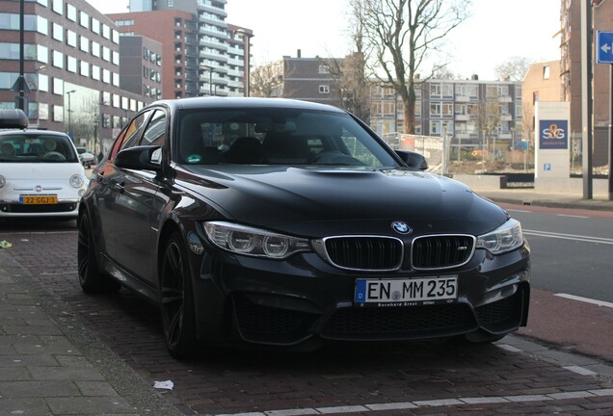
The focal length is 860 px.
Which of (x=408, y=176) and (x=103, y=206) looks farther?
(x=103, y=206)

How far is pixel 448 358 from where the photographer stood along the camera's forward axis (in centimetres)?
518

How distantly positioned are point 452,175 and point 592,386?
33.0 meters

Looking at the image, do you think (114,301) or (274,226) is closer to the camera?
(274,226)

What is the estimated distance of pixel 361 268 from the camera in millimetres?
4434

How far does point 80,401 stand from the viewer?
154 inches

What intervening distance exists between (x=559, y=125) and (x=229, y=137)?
25.5m

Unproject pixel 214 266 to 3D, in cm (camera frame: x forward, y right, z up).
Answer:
(450, -48, -31)

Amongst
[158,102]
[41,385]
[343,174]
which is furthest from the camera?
[158,102]

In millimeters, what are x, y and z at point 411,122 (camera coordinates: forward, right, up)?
(50719, 6162, 5026)

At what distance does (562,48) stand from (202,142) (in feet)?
251

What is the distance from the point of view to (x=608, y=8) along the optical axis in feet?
202

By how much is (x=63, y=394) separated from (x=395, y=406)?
1.57 metres

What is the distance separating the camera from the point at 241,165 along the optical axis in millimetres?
5594

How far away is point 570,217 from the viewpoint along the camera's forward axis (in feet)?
62.5

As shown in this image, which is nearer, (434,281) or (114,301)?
(434,281)

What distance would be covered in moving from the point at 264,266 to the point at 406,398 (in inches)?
38.2

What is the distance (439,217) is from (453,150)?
5726 centimetres

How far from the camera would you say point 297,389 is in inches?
175

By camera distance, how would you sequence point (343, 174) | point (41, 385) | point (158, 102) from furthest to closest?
point (158, 102), point (343, 174), point (41, 385)

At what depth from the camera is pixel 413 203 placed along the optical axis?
4.73 m

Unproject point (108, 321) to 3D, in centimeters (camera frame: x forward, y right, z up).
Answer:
(630, -145, -83)

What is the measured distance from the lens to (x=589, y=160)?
2384cm
